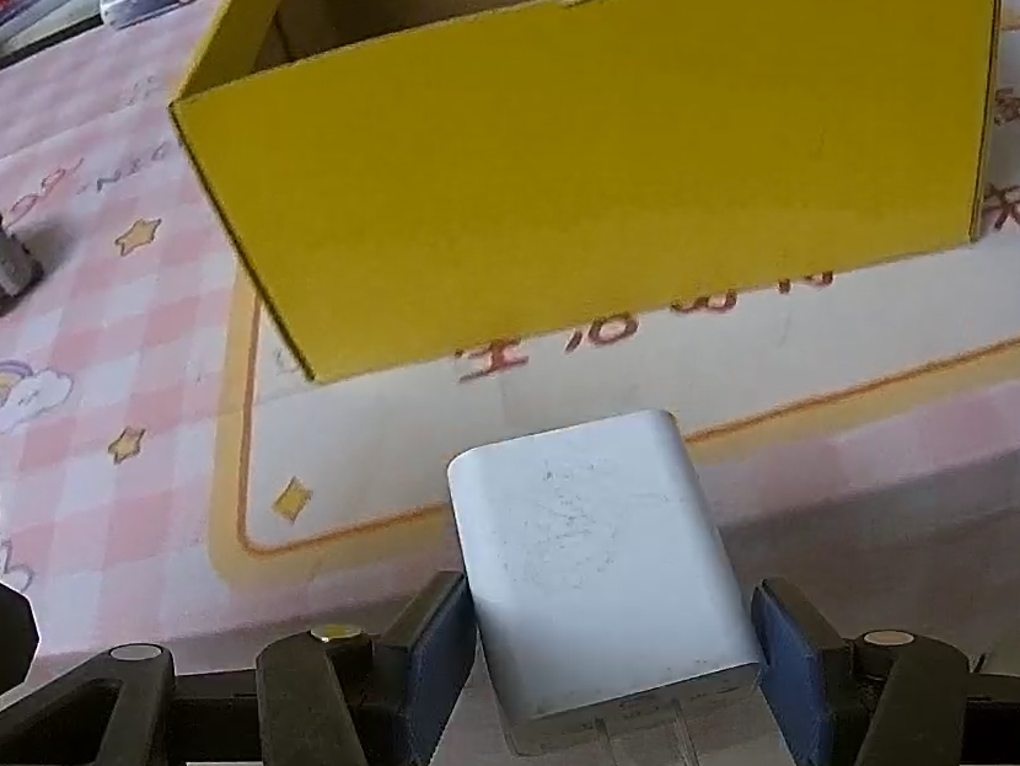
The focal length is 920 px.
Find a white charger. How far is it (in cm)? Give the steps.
Position in the image: (599, 558)
Edge pixels: (483, 645), (738, 583)
Span in the image = sqrt((738 - 483)^2 + (645 - 583)^2) = 262 px
Physical span ≈ 3.9 cm
Distance from the camera = focal length * physical span / span in the image = 920 * 3.9 / 262 = 13.7 cm
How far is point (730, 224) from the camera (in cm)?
29.5
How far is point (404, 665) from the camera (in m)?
0.102
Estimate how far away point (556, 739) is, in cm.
12.8
